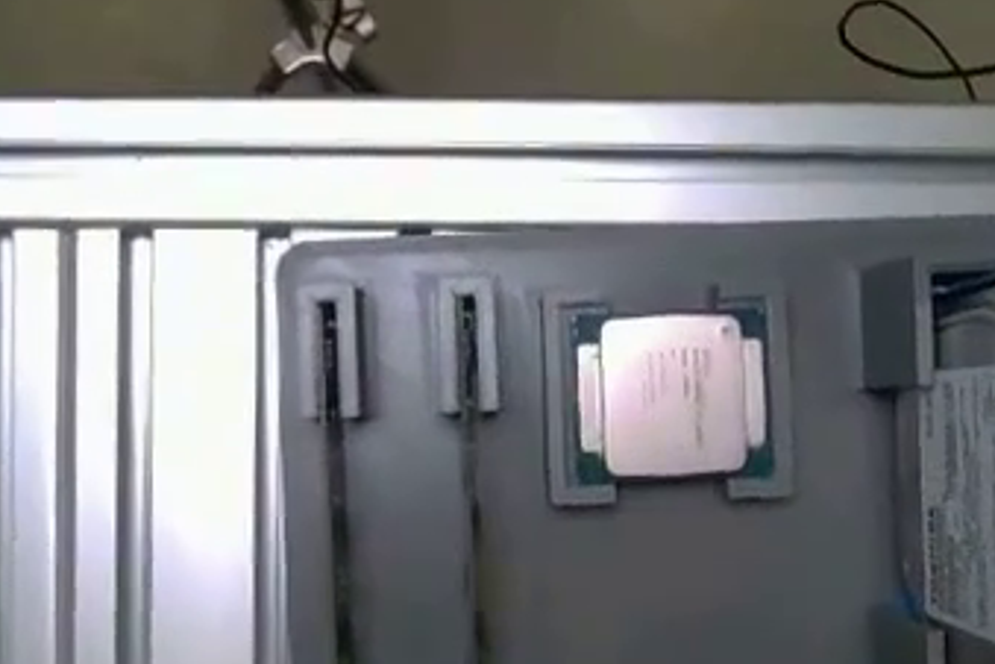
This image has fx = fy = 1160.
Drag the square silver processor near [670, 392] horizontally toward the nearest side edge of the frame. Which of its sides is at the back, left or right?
Left
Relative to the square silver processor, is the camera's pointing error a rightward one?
No
